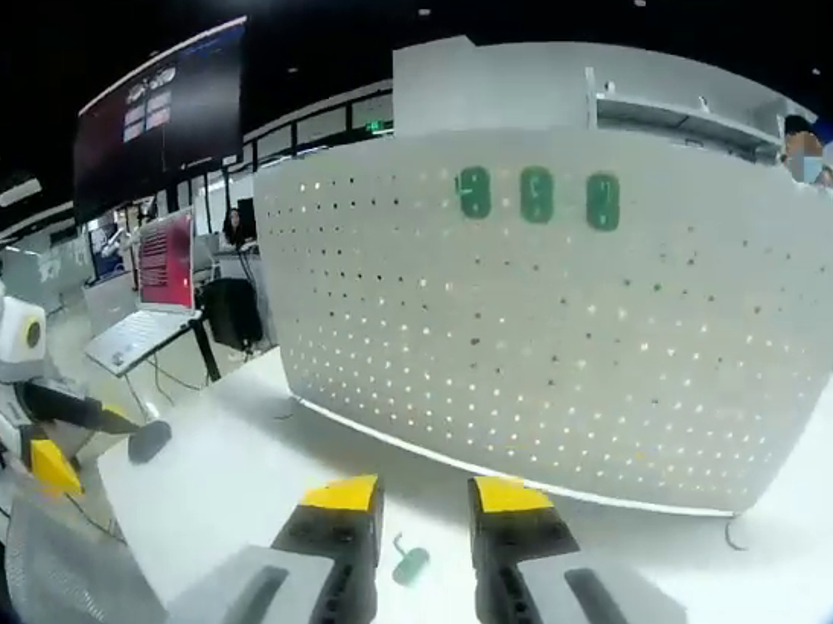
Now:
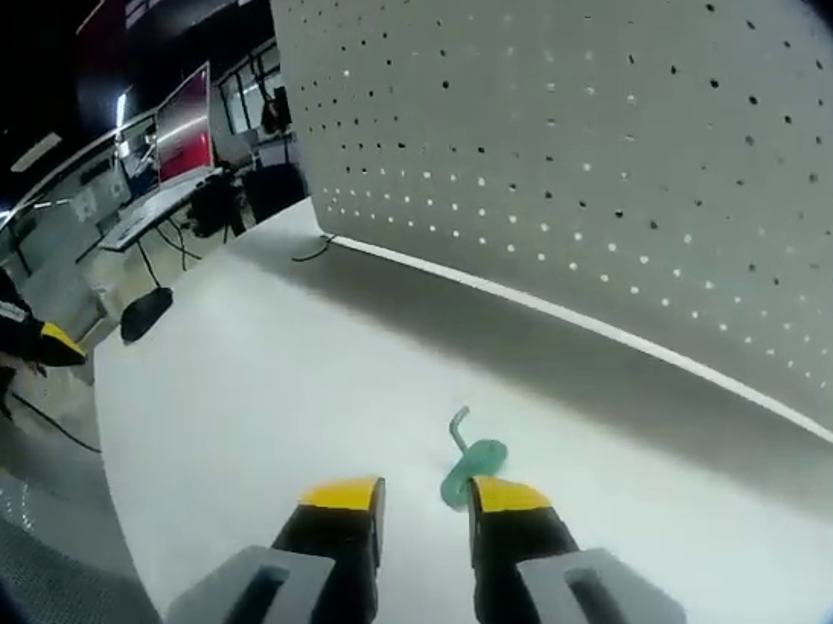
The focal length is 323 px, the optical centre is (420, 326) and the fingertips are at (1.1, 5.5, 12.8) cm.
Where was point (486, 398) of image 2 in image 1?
[415, 528]
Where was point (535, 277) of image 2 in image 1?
[458, 444]
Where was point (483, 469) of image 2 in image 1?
[417, 565]
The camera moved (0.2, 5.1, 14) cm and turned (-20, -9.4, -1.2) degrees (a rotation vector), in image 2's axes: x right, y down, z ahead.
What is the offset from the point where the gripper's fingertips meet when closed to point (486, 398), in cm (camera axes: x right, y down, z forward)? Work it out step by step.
Same point in image 1: (415, 528)
Lens distortion: too large to triangulate
Estimated depth ≈ 20.5 cm
Right of the camera ≈ 4.3 cm
Down from the camera ≈ 4.7 cm
Offset = (right, down, depth) - fingertips = (4.3, 4.7, 20.5) - (1.1, 5.5, 12.8) = (3.2, -0.8, 7.7) cm
Between the fingers? no
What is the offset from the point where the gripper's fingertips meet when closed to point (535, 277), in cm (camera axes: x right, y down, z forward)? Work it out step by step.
Same point in image 1: (458, 444)
Lens distortion: too large to triangulate
Estimated depth ≈ 24.7 cm
Right of the camera ≈ 9.2 cm
Down from the camera ≈ -4.0 cm
Offset = (right, down, depth) - fingertips = (9.2, -4.0, 24.7) - (1.1, 5.5, 12.8) = (8.1, -9.5, 11.9) cm
Between the fingers? no
